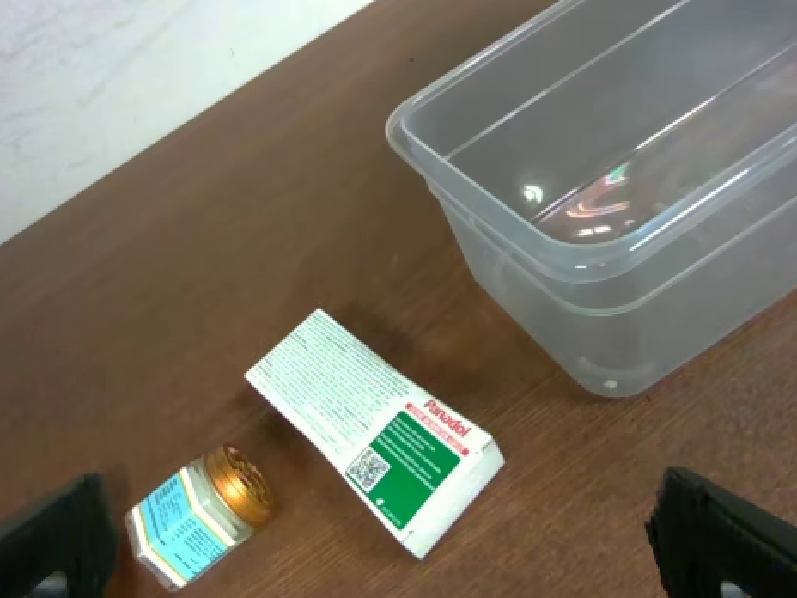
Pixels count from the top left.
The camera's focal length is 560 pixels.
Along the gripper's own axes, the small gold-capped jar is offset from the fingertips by 2.9 in left, 4.0 in down and 3.6 in forward.
